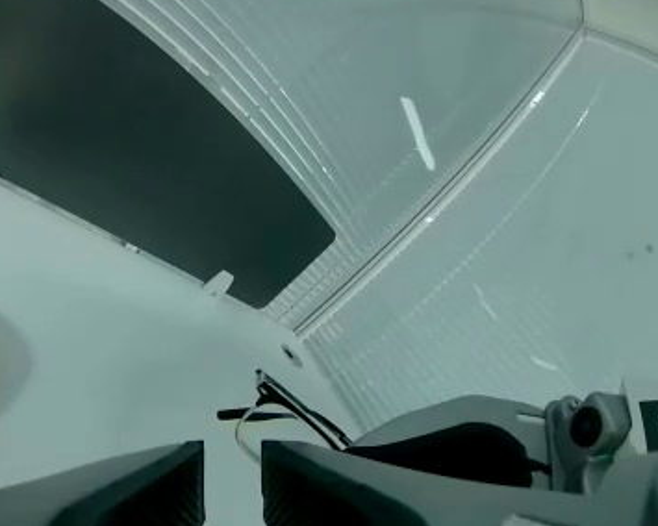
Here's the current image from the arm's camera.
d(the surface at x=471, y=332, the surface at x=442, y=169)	427 mm
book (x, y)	no book visible
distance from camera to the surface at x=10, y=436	70 mm
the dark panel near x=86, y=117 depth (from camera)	230 mm
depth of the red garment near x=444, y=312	not in this picture
